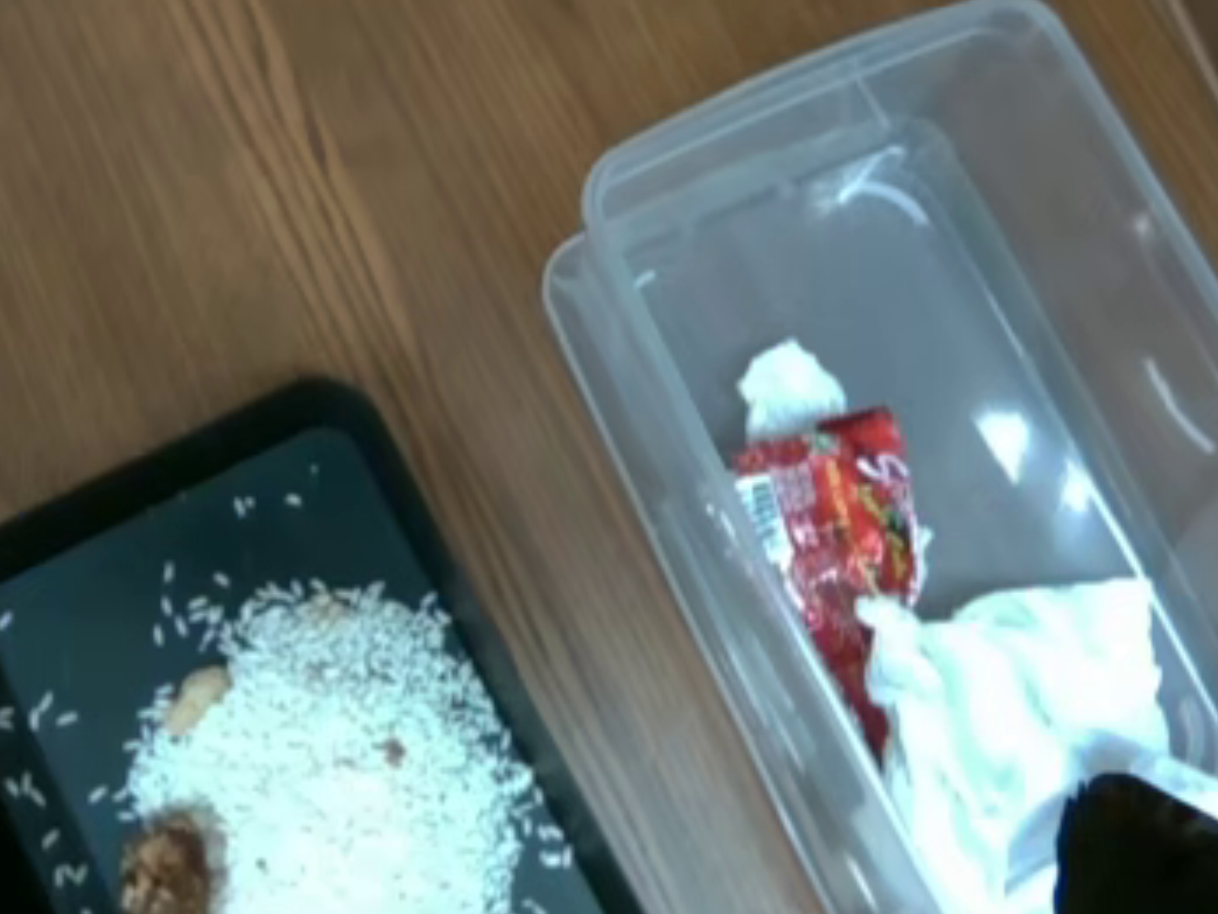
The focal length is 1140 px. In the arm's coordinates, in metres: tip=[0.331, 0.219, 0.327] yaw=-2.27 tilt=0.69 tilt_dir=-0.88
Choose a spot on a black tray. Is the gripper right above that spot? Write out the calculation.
Black tray: pixel (36, 663)
Where the gripper would land: (391, 707)
Offset right in the picture ≈ -0.126 m
Offset up in the picture ≈ 0.014 m
Picture right, in the arm's axes = (cos(yaw), sin(yaw)) = (cos(-2.27), sin(-2.27)) = (-0.644, -0.765)
Picture up, in the arm's axes = (-sin(yaw), cos(yaw)) = (0.765, -0.644)
Move = offset right · picture right + offset up · picture up = -0.126 · (-0.644, -0.765) + 0.014 · (0.765, -0.644) = (0.092, 0.087) m
Target = tip + move = (0.331, 0.219) + (0.092, 0.087) = (0.423, 0.306) m
Length of the move = √(0.092² + 0.087²) = 0.127 m
Lined up (within 0.02 m)? 0.127 ≥ 0.02, so no
